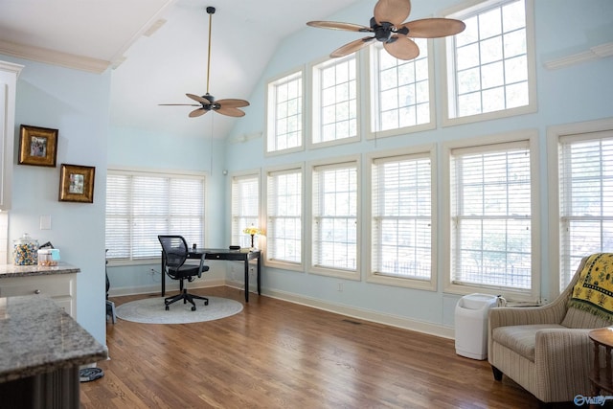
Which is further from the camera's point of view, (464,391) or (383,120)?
(383,120)

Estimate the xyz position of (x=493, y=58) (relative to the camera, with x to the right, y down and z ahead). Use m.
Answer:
(1.96, -1.52, 4.26)

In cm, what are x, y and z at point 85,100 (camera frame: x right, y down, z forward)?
(-187, -89, 346)

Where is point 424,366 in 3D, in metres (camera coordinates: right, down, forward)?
(1.03, 1.40, 3.54)

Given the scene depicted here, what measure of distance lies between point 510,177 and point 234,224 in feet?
16.4

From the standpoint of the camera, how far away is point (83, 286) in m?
3.41

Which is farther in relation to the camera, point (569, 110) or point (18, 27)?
point (569, 110)

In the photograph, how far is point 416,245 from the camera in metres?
4.80

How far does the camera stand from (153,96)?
6.59 metres

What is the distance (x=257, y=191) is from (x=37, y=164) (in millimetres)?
4193

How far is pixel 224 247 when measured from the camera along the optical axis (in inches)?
309

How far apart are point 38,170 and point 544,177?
437 centimetres

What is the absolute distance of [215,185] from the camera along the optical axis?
25.7 feet

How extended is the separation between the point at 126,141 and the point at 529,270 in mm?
6162

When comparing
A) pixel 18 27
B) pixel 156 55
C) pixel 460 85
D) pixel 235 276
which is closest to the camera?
pixel 18 27

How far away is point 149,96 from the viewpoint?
6551 millimetres

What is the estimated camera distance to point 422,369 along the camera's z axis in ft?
11.4

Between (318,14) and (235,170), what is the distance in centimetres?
313

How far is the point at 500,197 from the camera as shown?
413 centimetres

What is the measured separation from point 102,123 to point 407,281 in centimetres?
358

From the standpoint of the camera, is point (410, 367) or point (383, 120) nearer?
point (410, 367)

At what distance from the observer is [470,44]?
443 centimetres

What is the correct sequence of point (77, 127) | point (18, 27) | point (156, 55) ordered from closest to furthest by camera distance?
point (18, 27) < point (77, 127) < point (156, 55)
